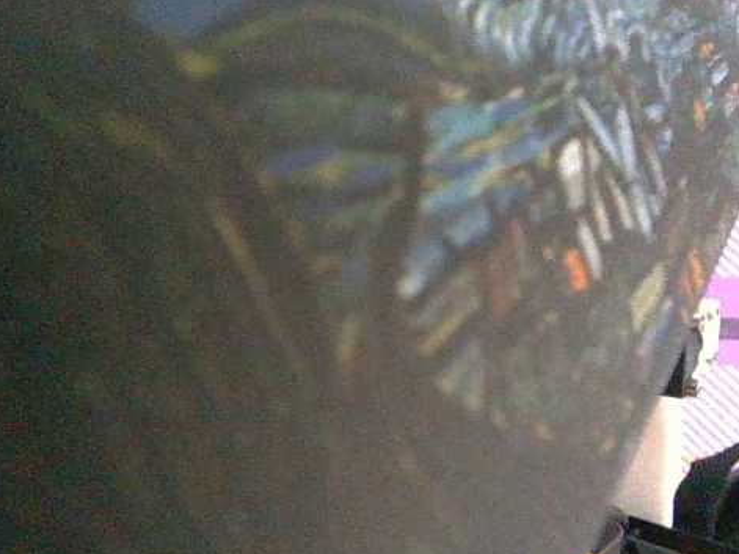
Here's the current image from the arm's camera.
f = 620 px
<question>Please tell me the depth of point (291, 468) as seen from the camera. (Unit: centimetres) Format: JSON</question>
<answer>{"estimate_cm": 4.6}</answer>
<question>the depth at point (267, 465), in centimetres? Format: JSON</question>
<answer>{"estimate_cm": 4.5}</answer>
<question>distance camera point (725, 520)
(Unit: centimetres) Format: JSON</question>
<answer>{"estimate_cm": 21.7}</answer>
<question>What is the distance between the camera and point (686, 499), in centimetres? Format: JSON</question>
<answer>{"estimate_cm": 22.4}</answer>
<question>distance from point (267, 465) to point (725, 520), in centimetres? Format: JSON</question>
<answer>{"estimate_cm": 22.4}</answer>
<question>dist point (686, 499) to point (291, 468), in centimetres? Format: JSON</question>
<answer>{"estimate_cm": 22.1}</answer>
